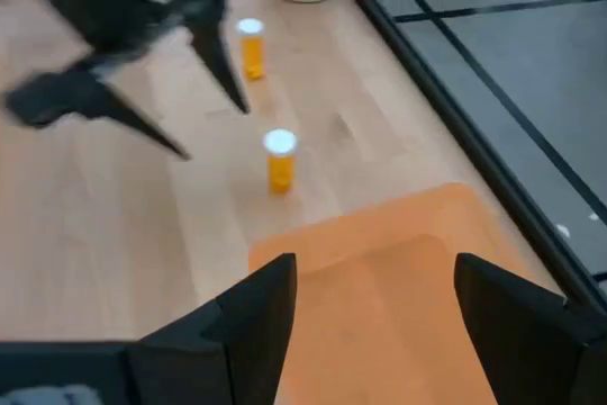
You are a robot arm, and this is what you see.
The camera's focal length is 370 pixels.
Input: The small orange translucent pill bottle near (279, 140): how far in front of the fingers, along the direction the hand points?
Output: 20.3 cm.
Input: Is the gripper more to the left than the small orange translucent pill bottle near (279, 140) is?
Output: No.
